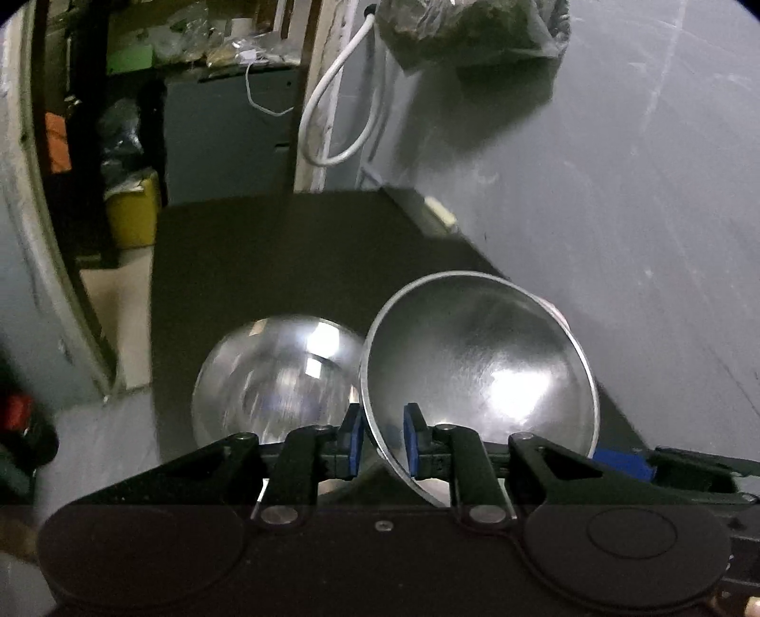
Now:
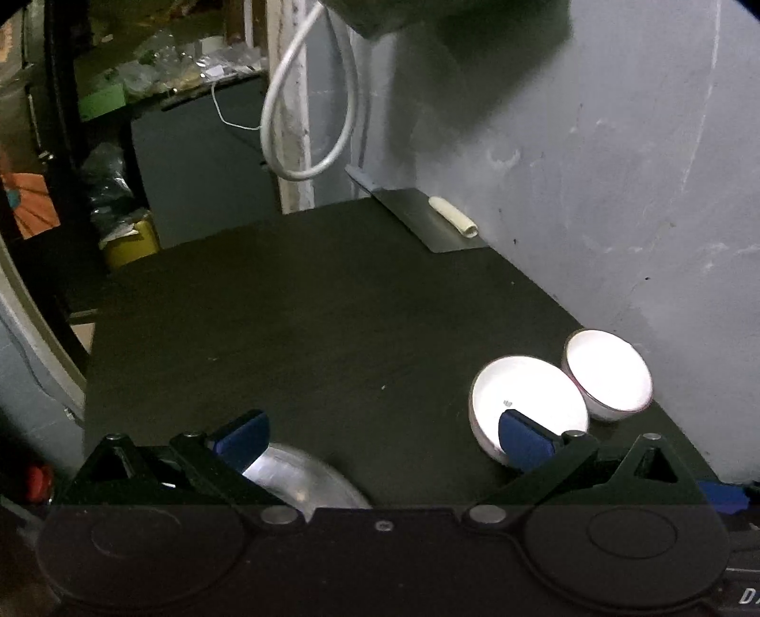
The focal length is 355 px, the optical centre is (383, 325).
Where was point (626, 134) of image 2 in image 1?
[574, 171]
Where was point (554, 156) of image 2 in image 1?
[523, 180]
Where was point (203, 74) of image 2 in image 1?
[237, 55]
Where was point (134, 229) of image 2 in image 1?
[140, 186]
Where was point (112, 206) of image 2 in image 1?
[122, 160]
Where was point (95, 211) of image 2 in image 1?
[106, 163]
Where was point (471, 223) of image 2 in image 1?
[455, 220]
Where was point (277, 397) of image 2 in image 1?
[314, 307]
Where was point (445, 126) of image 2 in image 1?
[447, 145]
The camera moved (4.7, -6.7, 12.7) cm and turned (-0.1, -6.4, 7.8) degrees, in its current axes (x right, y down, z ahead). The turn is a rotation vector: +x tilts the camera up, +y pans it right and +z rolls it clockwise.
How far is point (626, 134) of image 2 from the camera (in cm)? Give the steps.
Same point in image 1: (574, 171)
Lens distortion: too large to triangulate
Depth by eye ≈ 20.9 cm
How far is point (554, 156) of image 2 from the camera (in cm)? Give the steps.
Same point in image 1: (523, 180)
Lens distortion: too large to triangulate
Depth by eye ≈ 28.7 cm
